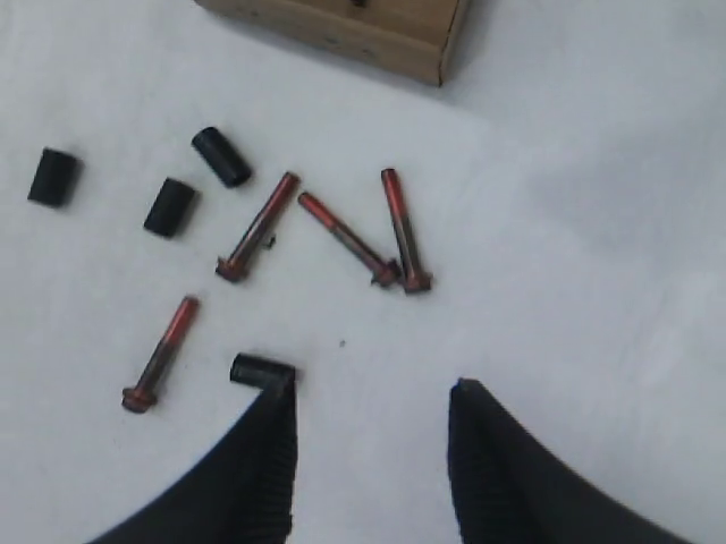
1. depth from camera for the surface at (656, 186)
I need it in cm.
30.6
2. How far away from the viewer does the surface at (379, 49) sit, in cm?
28.6
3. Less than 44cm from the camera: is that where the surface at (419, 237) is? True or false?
True
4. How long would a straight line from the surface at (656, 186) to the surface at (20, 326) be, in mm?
387
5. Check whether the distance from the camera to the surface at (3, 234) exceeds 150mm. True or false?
True
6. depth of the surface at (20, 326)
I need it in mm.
352
